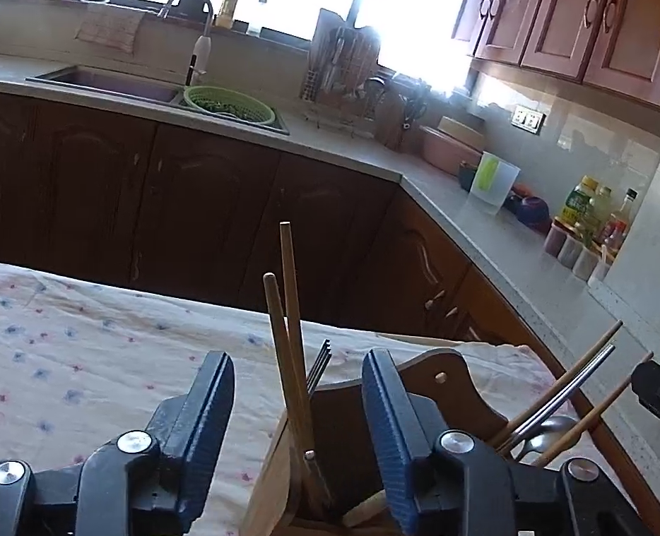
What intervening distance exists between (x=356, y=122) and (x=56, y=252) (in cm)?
114.7

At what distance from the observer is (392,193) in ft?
4.284

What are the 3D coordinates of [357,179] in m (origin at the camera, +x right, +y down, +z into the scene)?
(0.081, -0.258, 1.262)

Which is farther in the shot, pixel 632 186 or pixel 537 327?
pixel 632 186

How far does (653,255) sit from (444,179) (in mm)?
800

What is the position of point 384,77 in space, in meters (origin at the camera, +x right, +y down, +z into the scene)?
(0.211, -0.704, 1.507)

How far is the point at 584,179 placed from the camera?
46.09 inches

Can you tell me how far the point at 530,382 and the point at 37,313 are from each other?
634mm

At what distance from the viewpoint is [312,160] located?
1.210 meters

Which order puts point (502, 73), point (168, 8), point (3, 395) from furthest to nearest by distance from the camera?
1. point (502, 73)
2. point (168, 8)
3. point (3, 395)

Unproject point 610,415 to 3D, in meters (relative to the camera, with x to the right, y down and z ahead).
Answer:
(0.399, 0.209, 0.498)

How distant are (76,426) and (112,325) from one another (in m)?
0.134

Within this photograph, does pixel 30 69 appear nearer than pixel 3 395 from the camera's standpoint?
No

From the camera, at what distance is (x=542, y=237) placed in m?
1.239

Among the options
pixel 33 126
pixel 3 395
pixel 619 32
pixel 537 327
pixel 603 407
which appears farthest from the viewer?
pixel 33 126

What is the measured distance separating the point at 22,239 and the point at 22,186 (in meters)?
0.183

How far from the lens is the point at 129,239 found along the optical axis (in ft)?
3.971

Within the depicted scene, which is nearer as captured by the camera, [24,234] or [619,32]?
[619,32]

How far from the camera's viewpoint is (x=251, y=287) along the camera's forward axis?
1381 millimetres

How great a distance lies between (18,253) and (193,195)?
2.053ft

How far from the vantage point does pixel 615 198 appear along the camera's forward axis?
3.605 ft

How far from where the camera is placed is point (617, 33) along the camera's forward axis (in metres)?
0.823

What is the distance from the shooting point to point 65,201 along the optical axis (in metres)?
1.100
